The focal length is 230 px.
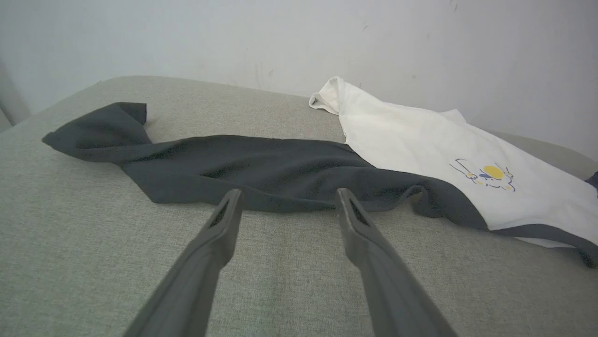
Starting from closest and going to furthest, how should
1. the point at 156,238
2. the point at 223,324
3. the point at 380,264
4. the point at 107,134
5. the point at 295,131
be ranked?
1. the point at 380,264
2. the point at 223,324
3. the point at 156,238
4. the point at 107,134
5. the point at 295,131

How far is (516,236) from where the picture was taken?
8.23 inches

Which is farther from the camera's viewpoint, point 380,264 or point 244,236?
point 244,236

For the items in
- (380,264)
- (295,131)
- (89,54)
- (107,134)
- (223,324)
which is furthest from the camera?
(89,54)

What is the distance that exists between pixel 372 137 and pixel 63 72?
2.713 ft

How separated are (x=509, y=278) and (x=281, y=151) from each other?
0.23 m

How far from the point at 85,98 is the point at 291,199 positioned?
37.2 centimetres

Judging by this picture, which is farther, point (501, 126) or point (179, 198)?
point (501, 126)

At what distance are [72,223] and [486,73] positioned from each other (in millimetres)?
794

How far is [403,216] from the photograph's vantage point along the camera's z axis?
0.21 metres

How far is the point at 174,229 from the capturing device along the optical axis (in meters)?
0.18

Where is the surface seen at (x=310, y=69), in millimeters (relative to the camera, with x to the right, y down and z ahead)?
(34, -234, 570)

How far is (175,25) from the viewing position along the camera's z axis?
20.48 inches

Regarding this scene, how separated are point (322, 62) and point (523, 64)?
49.2 cm

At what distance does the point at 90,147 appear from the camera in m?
0.20

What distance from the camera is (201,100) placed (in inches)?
14.07

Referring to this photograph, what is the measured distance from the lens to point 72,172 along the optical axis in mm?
209

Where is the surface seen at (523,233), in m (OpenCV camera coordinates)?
(0.215, 0.066, 0.207)

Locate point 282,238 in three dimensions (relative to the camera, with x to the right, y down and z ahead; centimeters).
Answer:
(-1.1, 6.0, 18.4)

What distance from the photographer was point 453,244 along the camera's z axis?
0.20 meters

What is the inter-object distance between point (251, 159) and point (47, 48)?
2.443 feet

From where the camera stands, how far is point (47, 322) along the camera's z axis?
0.421 ft

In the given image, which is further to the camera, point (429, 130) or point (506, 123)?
point (506, 123)
